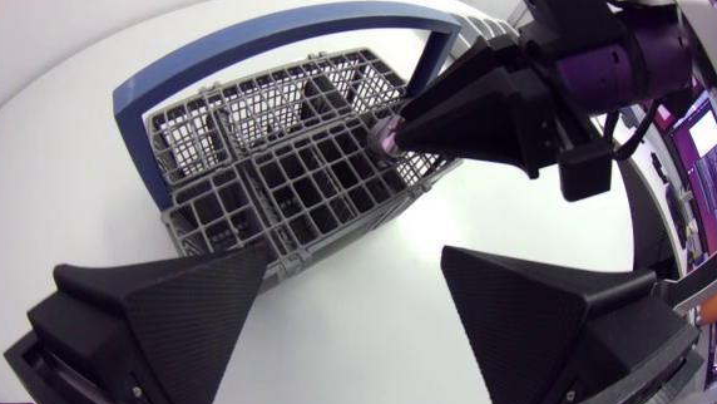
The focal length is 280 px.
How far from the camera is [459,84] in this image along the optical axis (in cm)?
16.9

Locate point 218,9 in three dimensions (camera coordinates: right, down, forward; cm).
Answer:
(-26.4, -35.8, 39.6)

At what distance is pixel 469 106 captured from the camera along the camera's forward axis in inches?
5.01

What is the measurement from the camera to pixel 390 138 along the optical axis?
0.189 metres

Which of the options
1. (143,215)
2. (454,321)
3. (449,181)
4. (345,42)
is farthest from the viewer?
(345,42)

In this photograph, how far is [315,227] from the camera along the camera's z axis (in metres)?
0.171

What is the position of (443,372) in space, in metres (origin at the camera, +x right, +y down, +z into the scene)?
(0.094, 0.190, 0.266)

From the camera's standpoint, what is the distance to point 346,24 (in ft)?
0.363

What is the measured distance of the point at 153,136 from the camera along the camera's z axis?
15.7 cm

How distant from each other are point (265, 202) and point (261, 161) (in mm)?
29

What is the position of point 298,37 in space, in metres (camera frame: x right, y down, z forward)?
(-0.025, -0.069, 0.103)

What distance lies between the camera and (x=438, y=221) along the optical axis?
1.107 feet

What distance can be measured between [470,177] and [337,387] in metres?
0.315

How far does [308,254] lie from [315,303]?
0.410ft

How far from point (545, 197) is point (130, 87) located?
21.00 inches

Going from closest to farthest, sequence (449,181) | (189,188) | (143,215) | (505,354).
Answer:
1. (505,354)
2. (189,188)
3. (143,215)
4. (449,181)

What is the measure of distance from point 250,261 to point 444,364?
273 mm

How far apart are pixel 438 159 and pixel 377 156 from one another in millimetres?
52

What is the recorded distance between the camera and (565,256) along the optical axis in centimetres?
37.8

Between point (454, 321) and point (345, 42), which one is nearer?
point (454, 321)

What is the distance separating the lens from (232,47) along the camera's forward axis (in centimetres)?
8.9

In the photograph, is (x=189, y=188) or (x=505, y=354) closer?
(x=505, y=354)

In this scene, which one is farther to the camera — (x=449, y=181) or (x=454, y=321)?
(x=449, y=181)
